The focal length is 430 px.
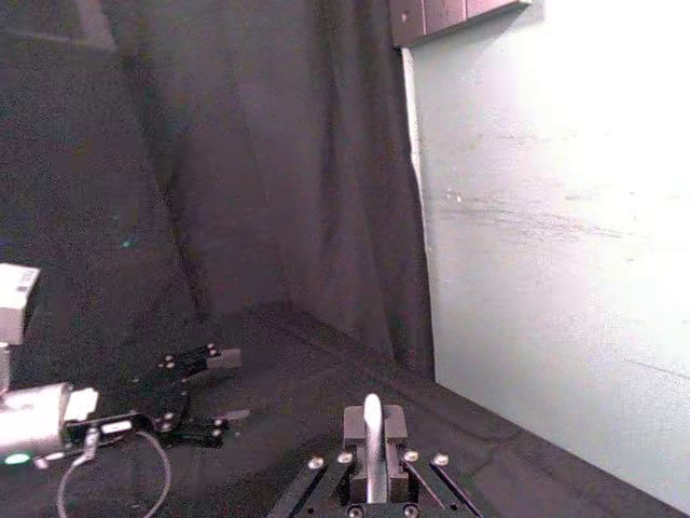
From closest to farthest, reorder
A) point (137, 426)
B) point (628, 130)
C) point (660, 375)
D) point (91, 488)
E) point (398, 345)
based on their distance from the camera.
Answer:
point (137, 426)
point (91, 488)
point (628, 130)
point (660, 375)
point (398, 345)

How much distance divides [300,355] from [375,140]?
436 mm

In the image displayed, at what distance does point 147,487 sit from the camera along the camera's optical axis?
0.429 meters

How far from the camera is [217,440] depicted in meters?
0.360

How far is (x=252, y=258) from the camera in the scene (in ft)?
2.794

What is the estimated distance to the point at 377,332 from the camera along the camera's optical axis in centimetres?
94.2

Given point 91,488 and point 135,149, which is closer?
point 91,488

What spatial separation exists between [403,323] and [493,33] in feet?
1.853

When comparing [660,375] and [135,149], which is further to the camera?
[135,149]

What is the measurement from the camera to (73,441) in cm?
35.7

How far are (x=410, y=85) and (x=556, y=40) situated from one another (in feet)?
0.933

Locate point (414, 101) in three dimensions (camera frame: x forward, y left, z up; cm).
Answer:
(82.6, -13.6, 30.8)

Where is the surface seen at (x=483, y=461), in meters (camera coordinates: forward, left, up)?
(0.415, -0.137, -0.198)

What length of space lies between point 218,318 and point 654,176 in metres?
0.752

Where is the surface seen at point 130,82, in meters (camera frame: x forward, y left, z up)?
(0.686, 0.348, 0.289)

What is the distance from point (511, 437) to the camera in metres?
0.436

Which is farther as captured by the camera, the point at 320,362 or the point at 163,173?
the point at 163,173

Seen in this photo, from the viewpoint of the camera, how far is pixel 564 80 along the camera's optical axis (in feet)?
1.967

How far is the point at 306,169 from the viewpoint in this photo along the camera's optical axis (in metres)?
0.830

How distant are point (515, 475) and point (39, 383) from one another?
753mm

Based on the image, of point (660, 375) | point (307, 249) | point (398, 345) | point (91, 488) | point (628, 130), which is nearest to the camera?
point (91, 488)

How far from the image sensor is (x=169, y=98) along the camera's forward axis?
0.718 meters

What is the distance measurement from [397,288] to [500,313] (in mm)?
214
